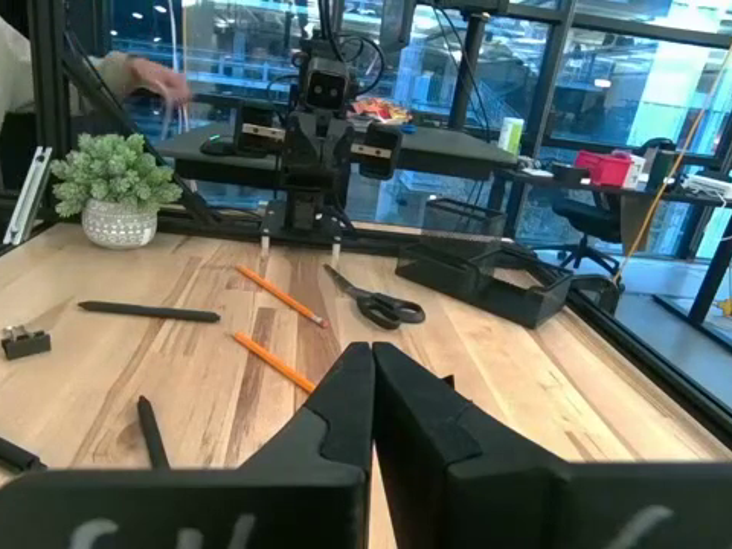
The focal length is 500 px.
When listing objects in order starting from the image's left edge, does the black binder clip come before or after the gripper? Before.
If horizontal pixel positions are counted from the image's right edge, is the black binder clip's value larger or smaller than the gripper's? Larger.
